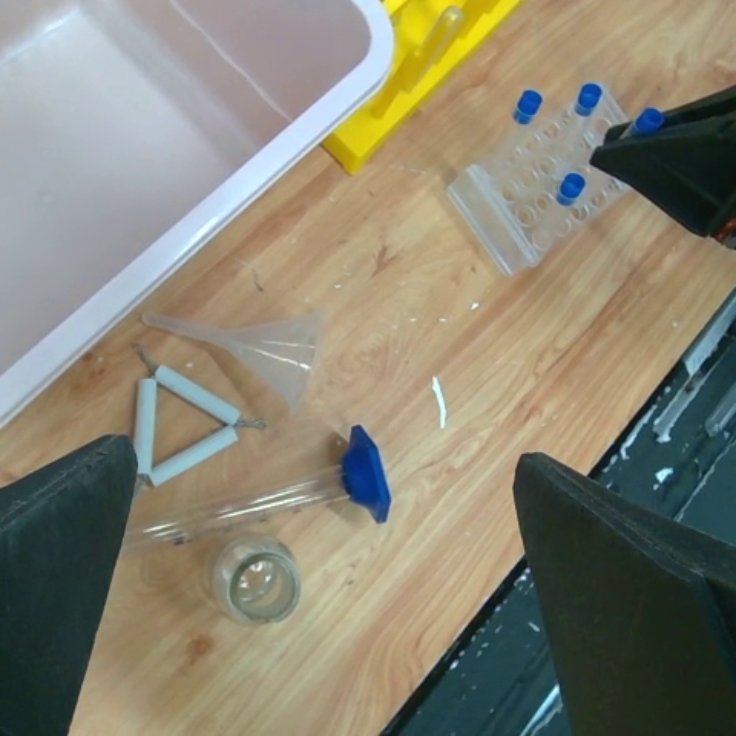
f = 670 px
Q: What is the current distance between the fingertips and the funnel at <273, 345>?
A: 10.5 in
